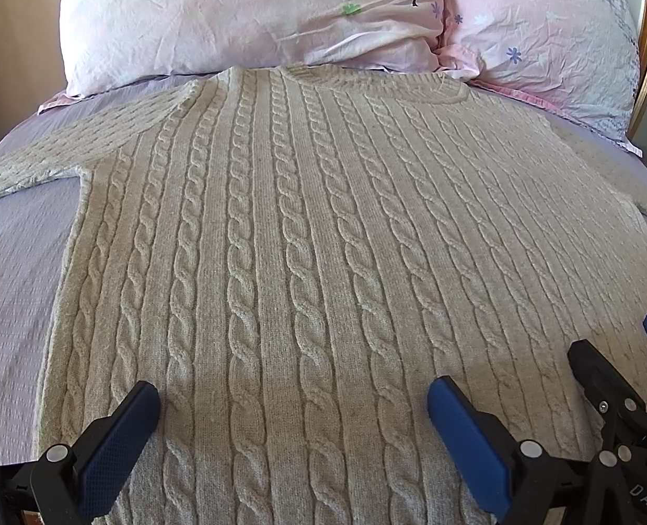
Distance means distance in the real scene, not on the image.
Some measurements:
Operator: Determine the distance from point (72, 440) to point (290, 306).
Robot: 10.6 cm
Operator: How long would a straight line from point (210, 431) to point (72, 293) be?
Robot: 9.4 cm
Operator: So which is further, point (290, 306) or point (487, 157)?
Robot: Point (487, 157)
Operator: Checking: how far is point (210, 431) from my camera right now?
Robot: 9.3 cm
Operator: Depth of point (503, 216) from the viewer?
Robot: 17.7 cm
